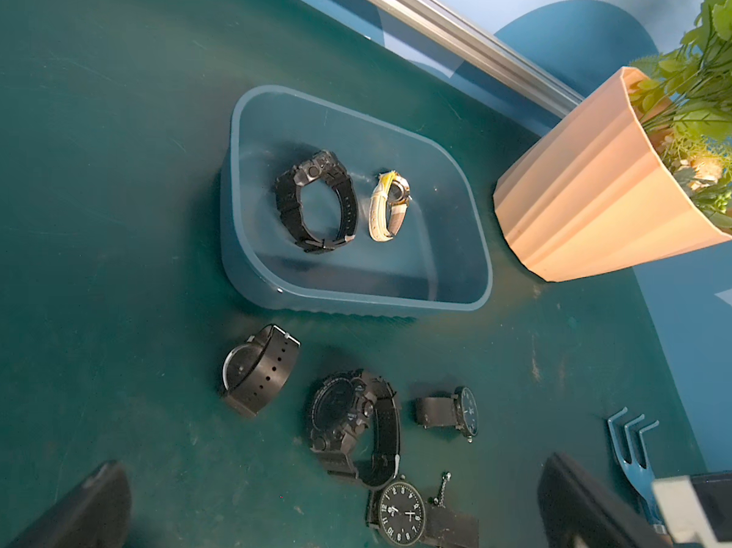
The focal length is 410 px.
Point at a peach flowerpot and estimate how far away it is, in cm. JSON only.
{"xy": [596, 212], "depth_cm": 41.9}
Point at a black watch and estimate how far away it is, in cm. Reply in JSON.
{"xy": [437, 411], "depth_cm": 32.9}
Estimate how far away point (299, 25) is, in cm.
45.2
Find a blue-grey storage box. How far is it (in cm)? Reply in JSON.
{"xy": [417, 273], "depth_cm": 39.5}
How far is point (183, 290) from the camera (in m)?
0.279
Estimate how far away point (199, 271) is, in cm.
29.0
